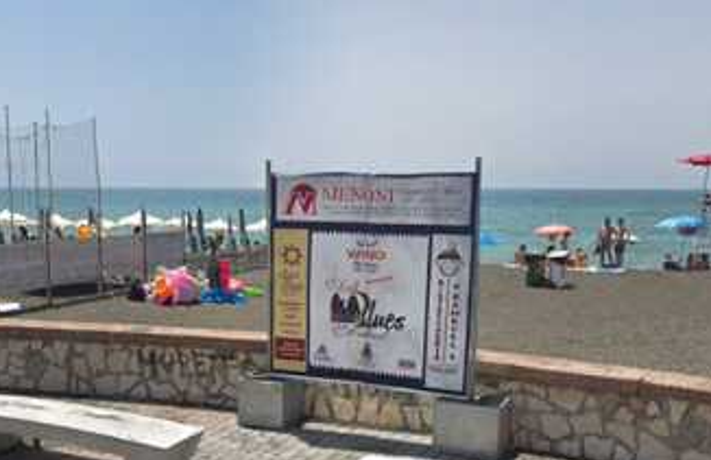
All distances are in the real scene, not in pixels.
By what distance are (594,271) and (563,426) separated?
22392mm

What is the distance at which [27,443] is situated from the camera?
7.97 metres

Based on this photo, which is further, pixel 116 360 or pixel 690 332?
pixel 690 332

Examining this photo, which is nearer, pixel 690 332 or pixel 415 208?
pixel 415 208

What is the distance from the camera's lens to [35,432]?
719cm

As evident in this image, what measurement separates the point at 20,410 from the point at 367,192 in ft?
11.8

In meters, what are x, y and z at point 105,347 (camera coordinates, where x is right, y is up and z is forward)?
(-2.70, -1.34, 9.55)

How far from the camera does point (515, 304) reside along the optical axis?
20101 mm

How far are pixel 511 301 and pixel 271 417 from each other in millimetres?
13088

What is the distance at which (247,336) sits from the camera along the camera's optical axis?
905cm

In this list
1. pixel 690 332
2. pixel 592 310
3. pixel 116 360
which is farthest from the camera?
pixel 592 310

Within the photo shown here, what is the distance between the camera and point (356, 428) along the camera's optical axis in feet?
27.4

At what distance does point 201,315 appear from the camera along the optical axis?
19031 mm

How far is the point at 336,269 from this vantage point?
8.20 meters

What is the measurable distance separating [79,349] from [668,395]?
6429 mm

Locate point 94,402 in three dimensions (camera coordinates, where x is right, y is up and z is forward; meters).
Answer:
(-2.81, -1.92, 9.44)

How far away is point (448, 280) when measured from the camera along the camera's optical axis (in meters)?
7.54

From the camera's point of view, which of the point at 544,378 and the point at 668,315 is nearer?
the point at 544,378

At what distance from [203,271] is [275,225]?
20764 mm

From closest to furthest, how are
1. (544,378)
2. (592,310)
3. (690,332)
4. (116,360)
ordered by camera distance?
(544,378) < (116,360) < (690,332) < (592,310)

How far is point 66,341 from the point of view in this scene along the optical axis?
31.9 feet

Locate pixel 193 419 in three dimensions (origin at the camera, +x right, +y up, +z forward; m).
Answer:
(-1.64, -1.97, 8.68)

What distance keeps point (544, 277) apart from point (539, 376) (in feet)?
56.5
